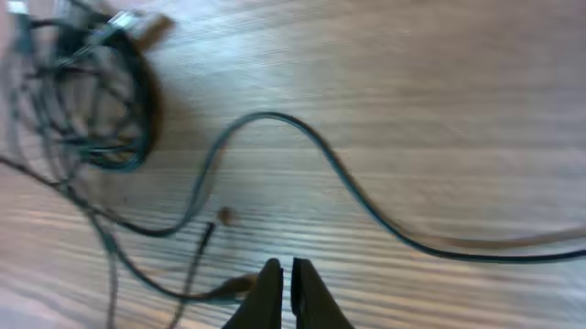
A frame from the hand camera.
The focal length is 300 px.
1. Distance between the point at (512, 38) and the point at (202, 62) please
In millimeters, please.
It's about 155 millimeters.
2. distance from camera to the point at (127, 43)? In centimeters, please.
The point at (127, 43) sits about 19.2 centimeters away.
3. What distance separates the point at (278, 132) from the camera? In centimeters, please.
It's about 17.1 centimeters away.
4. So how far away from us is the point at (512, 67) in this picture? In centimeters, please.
Estimated at 12.4 centimeters.
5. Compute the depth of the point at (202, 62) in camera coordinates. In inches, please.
Close to 7.0 inches.
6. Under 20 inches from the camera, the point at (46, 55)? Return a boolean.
True
